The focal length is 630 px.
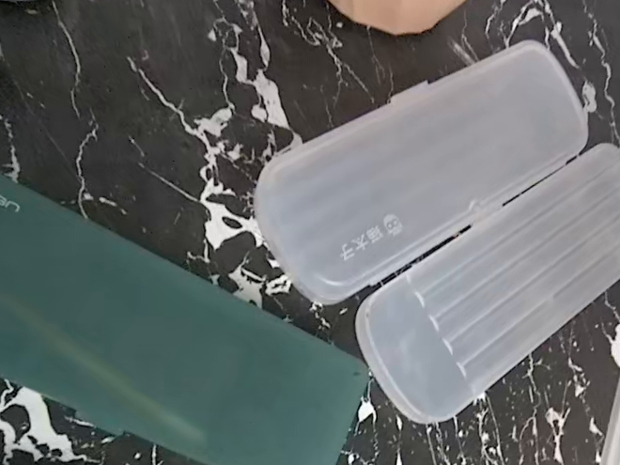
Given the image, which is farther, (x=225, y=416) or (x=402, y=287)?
(x=402, y=287)

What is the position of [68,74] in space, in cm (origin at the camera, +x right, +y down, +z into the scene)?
(-10.7, -6.6, 33.9)

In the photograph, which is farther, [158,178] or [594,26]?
[594,26]

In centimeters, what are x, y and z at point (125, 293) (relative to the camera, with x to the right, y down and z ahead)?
(-7.4, 2.6, 28.9)

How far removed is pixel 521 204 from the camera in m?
0.36

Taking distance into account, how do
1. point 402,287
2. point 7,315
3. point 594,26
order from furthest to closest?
point 594,26
point 402,287
point 7,315

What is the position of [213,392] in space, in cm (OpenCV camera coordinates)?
(-4.0, 6.6, 28.4)

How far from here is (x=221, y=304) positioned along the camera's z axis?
11.62 inches

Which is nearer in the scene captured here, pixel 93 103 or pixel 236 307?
pixel 236 307

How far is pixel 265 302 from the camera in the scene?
32.7cm

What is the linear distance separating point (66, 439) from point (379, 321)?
0.481 feet

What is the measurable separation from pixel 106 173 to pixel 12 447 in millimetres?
121

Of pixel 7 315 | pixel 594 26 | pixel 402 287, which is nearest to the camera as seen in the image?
pixel 7 315

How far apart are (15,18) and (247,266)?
14.7 centimetres

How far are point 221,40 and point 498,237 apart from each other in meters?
0.18

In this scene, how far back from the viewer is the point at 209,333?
291 millimetres

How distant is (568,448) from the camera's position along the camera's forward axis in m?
0.34

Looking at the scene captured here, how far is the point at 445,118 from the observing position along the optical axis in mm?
361

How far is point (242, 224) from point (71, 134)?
83mm

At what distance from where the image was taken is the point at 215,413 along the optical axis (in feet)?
0.92

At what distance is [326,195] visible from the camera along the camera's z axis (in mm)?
329

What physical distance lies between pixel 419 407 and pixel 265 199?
12.3 cm

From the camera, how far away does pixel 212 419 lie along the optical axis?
0.28 meters
